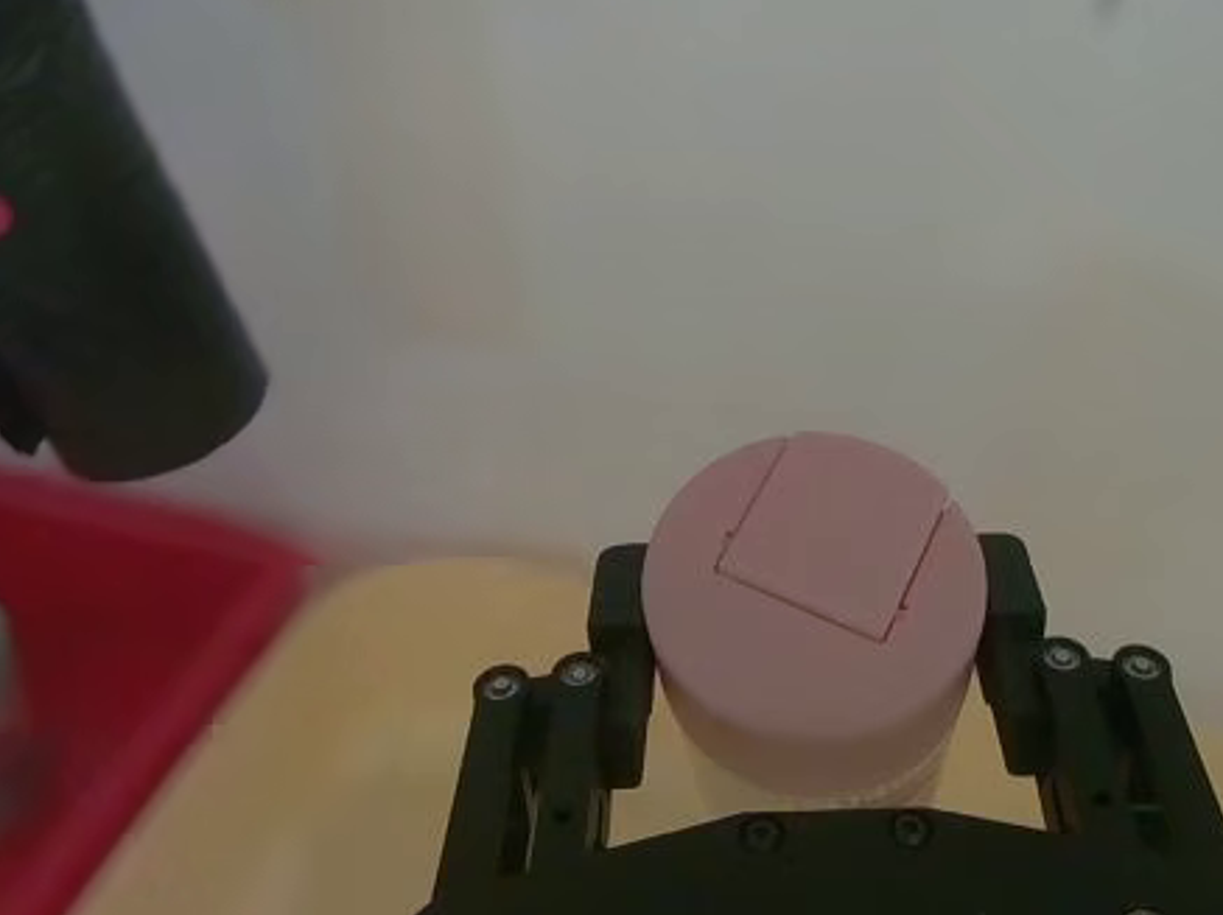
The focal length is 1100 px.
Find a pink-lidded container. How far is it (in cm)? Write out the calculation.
Position in the image: (813, 566)
Edges: (648, 623), (983, 616)
Size in pixels = sqrt((983 - 648)**2 + (623 - 616)**2) = 335 px
Real size ~ 4.6 cm
Distance from the camera = focal length * real size / size in pixels = 1100 * 4.6 / 335 = 15.1 cm
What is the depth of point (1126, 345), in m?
0.35
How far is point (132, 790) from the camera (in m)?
0.31
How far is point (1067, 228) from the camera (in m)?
0.33
